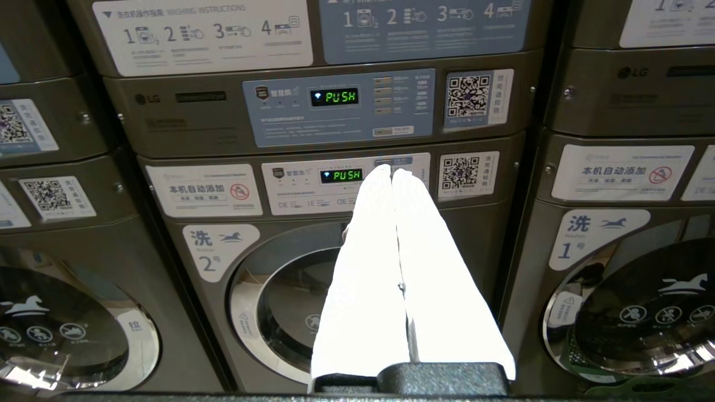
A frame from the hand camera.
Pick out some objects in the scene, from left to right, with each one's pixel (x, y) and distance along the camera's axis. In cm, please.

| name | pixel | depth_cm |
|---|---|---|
| gray washing machine | [51, 111] | 57.4 |
| gray washing machine | [90, 300] | 81.4 |
| gray washing machine | [134, 38] | 50.3 |
| gray washing machine | [258, 239] | 70.5 |
| gray washing machine | [611, 291] | 77.7 |
| gray washing machine | [626, 68] | 52.5 |

